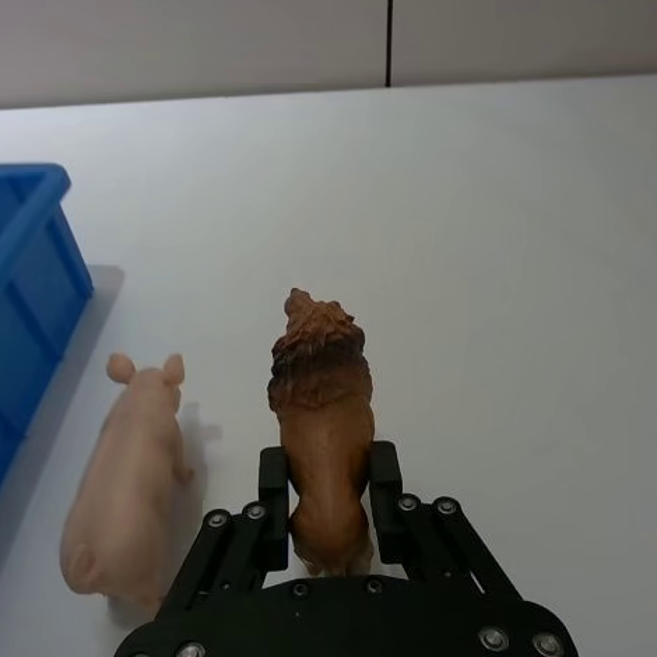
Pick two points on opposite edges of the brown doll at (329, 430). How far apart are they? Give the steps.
Real size ≈ 2.8 cm
Edge pixels: (280, 433), (374, 429)
Apparent size = √((374 − 280)² + (433 − 429)²) = 94 px
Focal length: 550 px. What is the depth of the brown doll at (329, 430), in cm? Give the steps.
Depth = focal length × real size / apparent size = 550 × 2.8 / 94 = 16.4 cm
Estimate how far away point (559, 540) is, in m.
0.203
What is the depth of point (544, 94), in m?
0.443
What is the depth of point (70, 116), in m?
0.482
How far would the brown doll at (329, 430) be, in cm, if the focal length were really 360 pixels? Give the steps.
Depth = focal length × real size / apparent size = 360 × 2.8 / 94 = 10.7 cm
